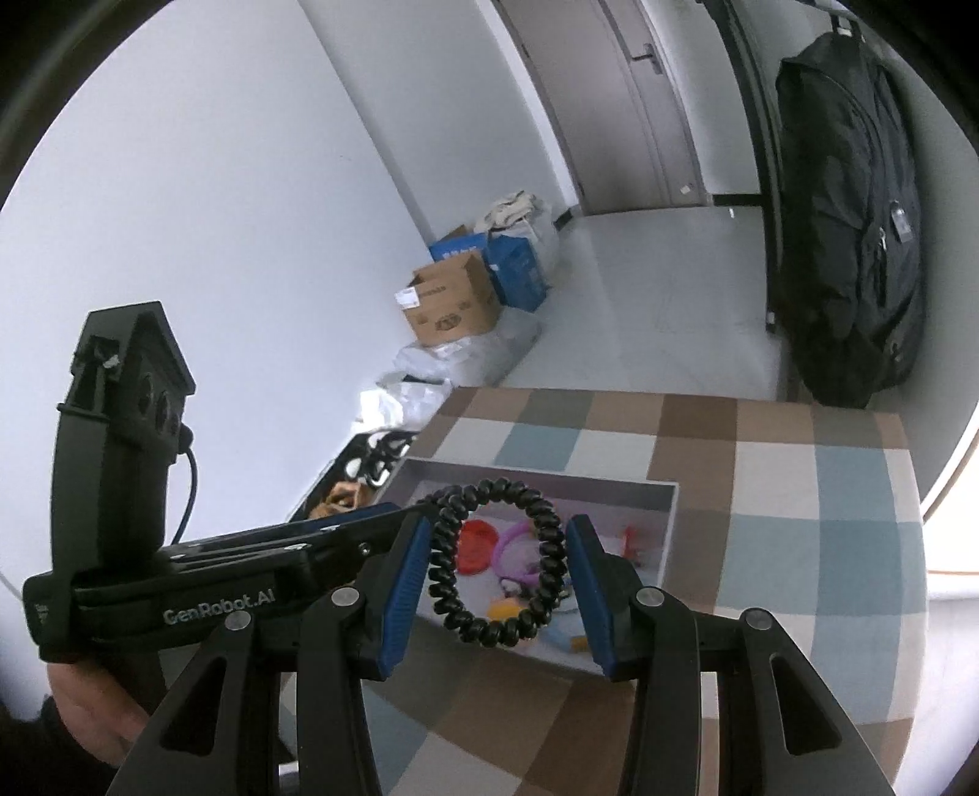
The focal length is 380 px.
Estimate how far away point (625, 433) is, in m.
0.284
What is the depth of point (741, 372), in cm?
81.8
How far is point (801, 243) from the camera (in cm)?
28.9
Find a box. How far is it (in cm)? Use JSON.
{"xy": [450, 299], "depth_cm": 108.4}
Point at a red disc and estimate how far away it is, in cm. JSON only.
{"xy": [477, 537], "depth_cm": 25.5}
